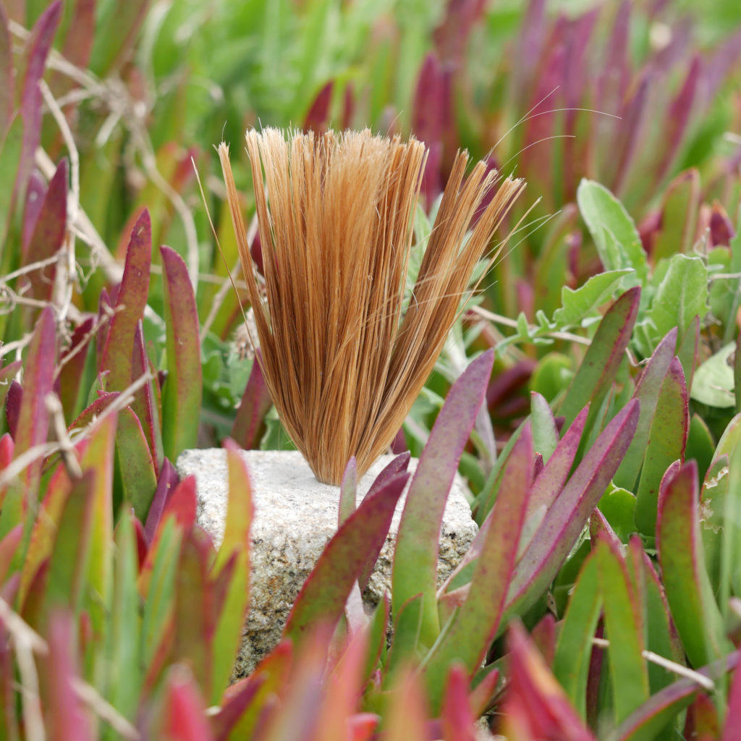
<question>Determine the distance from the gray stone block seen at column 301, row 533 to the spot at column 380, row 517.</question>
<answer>Approx. 47mm</answer>
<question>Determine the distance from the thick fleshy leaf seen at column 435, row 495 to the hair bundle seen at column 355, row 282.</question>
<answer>Approx. 61mm</answer>
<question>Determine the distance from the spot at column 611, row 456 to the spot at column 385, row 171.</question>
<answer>Approx. 91mm</answer>
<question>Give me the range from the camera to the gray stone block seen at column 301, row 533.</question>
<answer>Approx. 313mm</answer>
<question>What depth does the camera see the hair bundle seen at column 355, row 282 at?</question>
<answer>Approx. 314mm</answer>
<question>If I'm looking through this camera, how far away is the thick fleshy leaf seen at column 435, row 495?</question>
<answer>Approx. 291mm</answer>
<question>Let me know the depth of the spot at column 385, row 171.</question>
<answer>Approx. 306mm</answer>
